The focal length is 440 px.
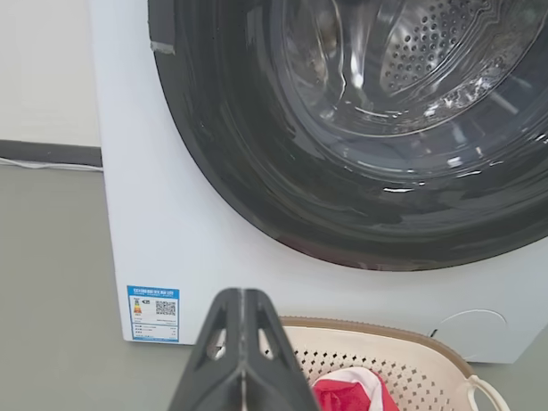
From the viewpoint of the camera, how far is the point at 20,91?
2.943 ft

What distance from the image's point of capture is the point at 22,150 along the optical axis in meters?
0.98

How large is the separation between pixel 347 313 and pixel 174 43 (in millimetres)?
395

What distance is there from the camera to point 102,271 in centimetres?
73.0

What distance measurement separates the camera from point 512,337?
0.62 meters

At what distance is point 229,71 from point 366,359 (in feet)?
1.22

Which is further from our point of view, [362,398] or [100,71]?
[362,398]

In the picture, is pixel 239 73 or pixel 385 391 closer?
pixel 239 73

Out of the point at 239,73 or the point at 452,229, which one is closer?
the point at 239,73

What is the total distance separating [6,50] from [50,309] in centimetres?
54.5

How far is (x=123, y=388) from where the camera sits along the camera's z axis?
21.86 inches

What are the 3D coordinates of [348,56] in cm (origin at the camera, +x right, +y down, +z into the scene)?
(7.0, -14.0, 42.6)

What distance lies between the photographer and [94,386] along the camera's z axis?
0.55 metres

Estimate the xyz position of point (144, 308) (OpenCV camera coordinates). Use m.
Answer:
(-0.171, 0.137, 0.559)

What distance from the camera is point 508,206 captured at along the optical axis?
0.45 metres

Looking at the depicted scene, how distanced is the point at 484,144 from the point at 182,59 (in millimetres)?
302

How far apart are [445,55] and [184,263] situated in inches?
13.92

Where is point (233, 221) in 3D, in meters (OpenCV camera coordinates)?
(-0.046, 0.018, 0.480)

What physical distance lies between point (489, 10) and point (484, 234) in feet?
0.70

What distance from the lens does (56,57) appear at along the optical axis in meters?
0.86

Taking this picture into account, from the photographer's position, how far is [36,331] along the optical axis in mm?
613
